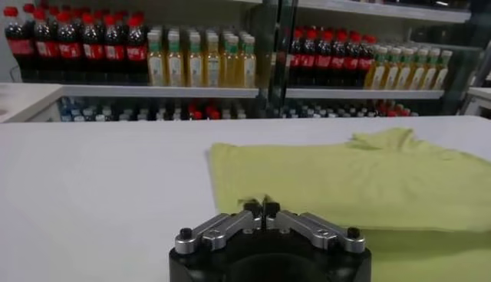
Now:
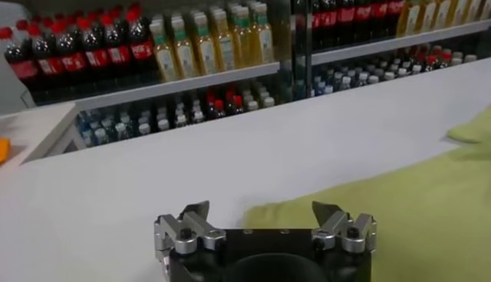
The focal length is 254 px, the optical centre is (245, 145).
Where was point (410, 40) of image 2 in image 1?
[374, 94]
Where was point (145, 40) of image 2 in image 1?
[141, 45]
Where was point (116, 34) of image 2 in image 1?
[115, 34]
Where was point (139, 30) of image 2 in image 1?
[137, 35]
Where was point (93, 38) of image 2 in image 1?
[94, 34]
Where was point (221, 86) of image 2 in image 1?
[203, 101]
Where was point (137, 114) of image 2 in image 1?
[119, 110]
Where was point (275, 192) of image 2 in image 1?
[211, 178]
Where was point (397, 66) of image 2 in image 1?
[363, 114]
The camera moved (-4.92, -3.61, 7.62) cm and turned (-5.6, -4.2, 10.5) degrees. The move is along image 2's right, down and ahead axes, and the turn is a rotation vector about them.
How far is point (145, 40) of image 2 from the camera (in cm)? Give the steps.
Match in image 1: (141, 45)
Lens distortion: small
Corrected for the turn = (141, 45) rotated by (5.6, 4.2, -10.5) degrees = (140, 38)
Parallax in x = 140 − 145 = -5 px, too small to triangulate
Depth by eye ≈ 81.4 cm
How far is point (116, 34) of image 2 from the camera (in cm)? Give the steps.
Match in image 1: (115, 34)
Lens distortion: small
Corrected for the turn = (115, 34) rotated by (5.6, 4.2, -10.5) degrees = (112, 33)
Parallax in x = 112 − 116 = -4 px, too small to triangulate
Depth by eye ≈ 78.8 cm
